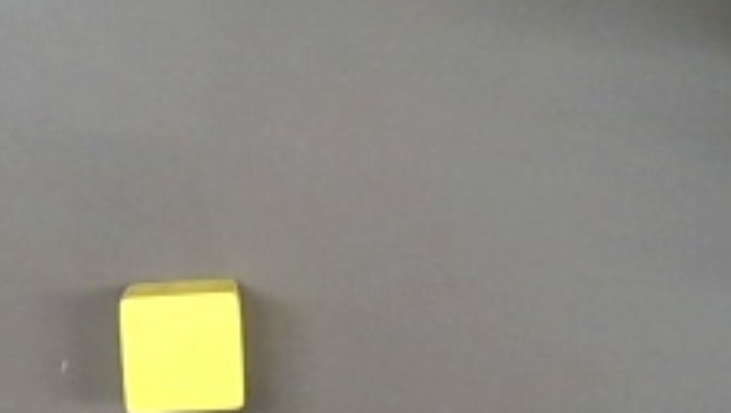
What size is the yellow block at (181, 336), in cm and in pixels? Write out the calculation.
Real size ≈ 5.2 cm
Edges: (179, 285), (185, 411)
Size in the image = sqrt((185 - 179)^2 + (411 - 285)^2) = 126 px
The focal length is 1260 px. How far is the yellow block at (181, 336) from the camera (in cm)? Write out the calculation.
Depth = focal length * real size / size in the image = 1260 * 5.2 / 126 = 52.0 cm
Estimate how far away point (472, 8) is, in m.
0.534
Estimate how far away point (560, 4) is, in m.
0.532
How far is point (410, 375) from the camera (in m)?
0.559
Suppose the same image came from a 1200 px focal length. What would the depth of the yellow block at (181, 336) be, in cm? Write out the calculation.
Depth = focal length * real size / size in the image = 1200 * 5.2 / 126 = 49.5 cm
